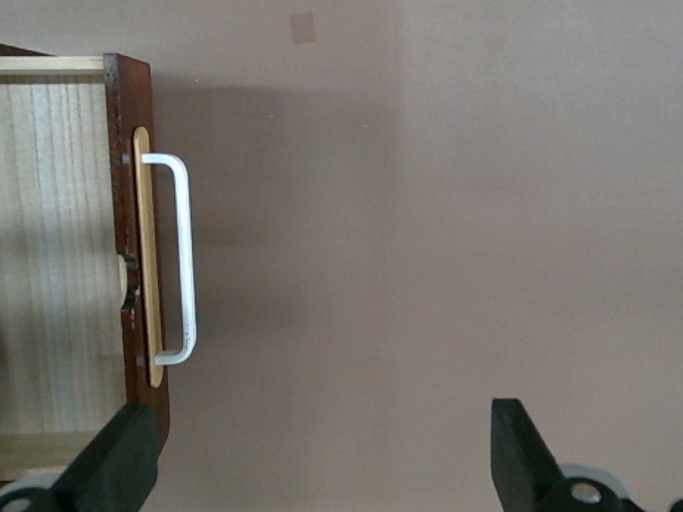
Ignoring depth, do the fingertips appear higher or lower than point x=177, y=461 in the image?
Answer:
higher
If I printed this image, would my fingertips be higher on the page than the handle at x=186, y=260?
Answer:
no
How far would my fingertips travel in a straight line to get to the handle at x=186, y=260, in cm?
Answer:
30.9 centimeters
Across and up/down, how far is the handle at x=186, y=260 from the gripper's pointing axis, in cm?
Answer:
left by 12.3 centimeters, down by 4.1 centimeters
